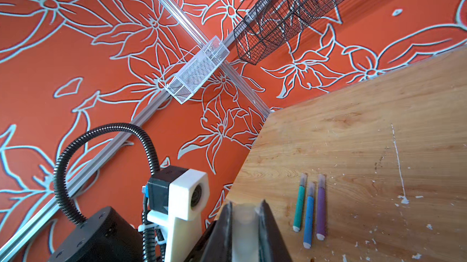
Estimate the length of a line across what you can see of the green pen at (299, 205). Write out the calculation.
True size ~ 13.6 cm
Edge pixels: (296, 231), (304, 173)
Size in the image = sqrt((304 - 296)**2 + (231 - 173)**2) = 59 px
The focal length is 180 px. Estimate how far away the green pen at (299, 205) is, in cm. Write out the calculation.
Distance = focal length * true size / size in the image = 180 * 13.6 / 59 = 41.5 cm
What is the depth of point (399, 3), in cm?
44.8
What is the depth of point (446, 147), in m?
0.313
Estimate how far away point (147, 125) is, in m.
0.655
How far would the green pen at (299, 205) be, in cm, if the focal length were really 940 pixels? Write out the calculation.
Distance = focal length * true size / size in the image = 940 * 13.6 / 59 = 216.7 cm
